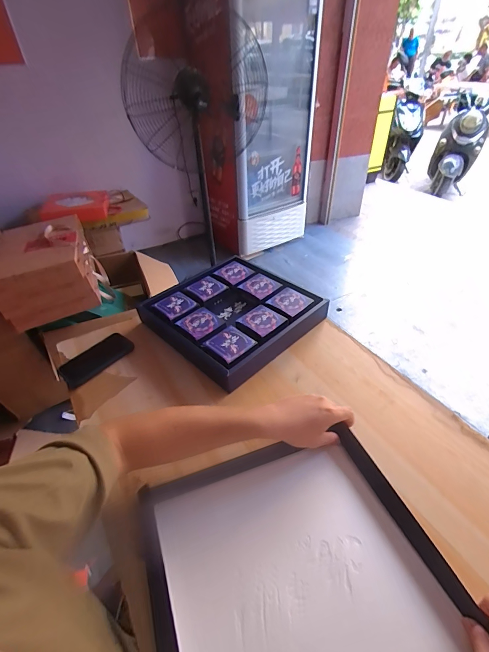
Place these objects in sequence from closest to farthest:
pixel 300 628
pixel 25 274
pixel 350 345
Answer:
pixel 300 628, pixel 350 345, pixel 25 274

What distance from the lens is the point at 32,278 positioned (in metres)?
1.136

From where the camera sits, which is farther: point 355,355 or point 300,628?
point 355,355

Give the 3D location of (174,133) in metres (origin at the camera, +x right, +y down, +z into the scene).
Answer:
(-0.356, -0.970, 1.700)

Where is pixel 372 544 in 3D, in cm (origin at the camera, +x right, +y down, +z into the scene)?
(18.3, 31.2, 48.1)

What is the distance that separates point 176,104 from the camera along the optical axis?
5.230ft

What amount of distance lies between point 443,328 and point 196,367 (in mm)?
1985

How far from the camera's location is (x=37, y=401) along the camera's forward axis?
152.1cm

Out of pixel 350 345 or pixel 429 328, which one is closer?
pixel 350 345

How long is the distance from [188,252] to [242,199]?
0.663 meters

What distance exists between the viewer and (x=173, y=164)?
72.29 inches

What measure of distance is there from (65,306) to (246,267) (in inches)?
28.96

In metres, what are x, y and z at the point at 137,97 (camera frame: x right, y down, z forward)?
(-0.472, -1.007, 1.484)

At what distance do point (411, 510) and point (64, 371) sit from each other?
71.7 cm

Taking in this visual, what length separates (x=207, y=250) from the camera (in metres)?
2.827

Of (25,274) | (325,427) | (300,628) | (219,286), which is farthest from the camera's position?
(25,274)

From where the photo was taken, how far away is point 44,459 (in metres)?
0.372

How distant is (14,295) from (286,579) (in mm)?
1187

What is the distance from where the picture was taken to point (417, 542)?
1.578ft

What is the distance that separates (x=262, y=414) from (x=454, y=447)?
34.7cm

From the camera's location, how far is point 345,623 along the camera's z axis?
407 mm

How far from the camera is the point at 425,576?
45.0 cm
